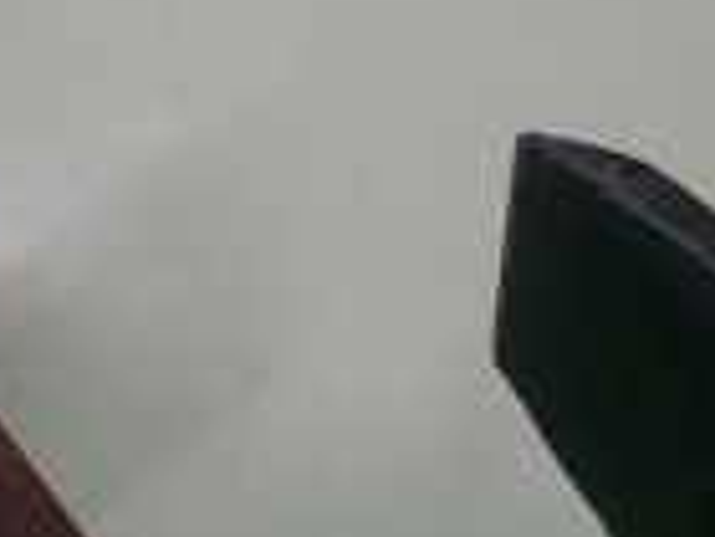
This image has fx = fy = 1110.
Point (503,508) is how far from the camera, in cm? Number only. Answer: 14.5
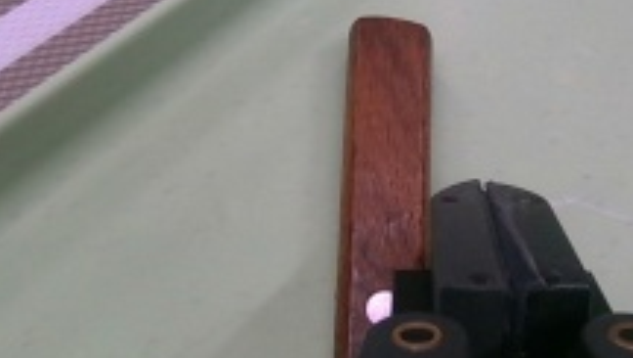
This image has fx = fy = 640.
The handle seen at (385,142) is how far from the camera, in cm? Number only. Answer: 10.5
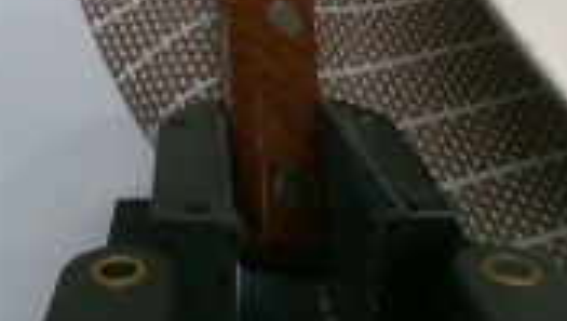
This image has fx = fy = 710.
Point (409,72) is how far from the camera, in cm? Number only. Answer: 13.1
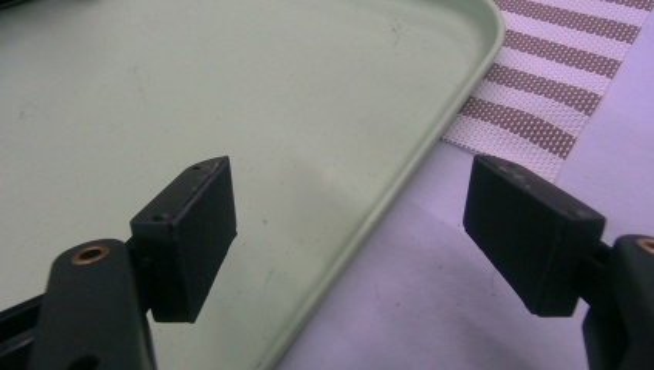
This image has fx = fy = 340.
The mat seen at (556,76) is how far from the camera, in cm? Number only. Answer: 14.1
